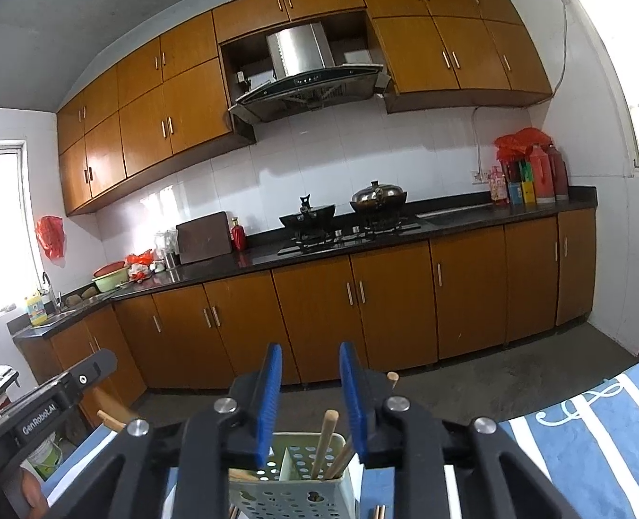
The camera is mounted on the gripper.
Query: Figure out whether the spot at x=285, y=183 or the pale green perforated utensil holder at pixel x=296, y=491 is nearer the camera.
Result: pale green perforated utensil holder at pixel x=296, y=491
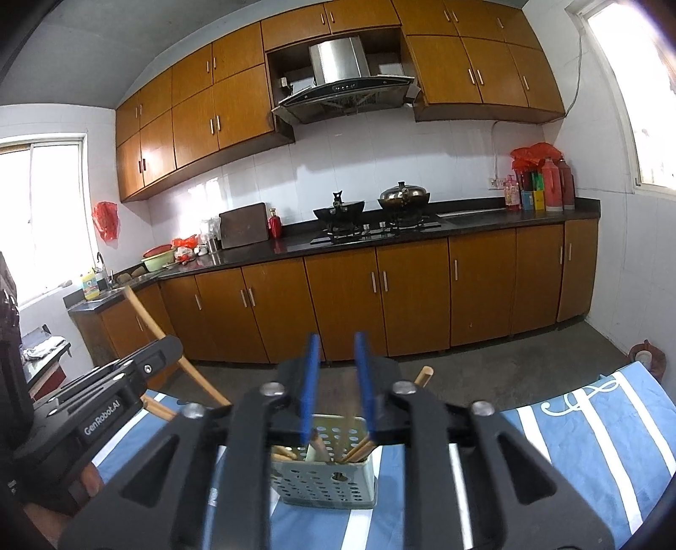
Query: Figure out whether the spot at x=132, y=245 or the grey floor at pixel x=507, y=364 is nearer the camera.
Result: grey floor at pixel x=507, y=364
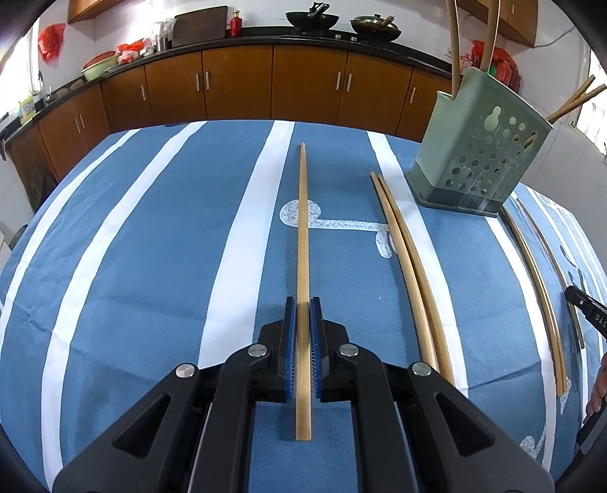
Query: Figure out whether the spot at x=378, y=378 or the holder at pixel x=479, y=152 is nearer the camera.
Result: spot at x=378, y=378
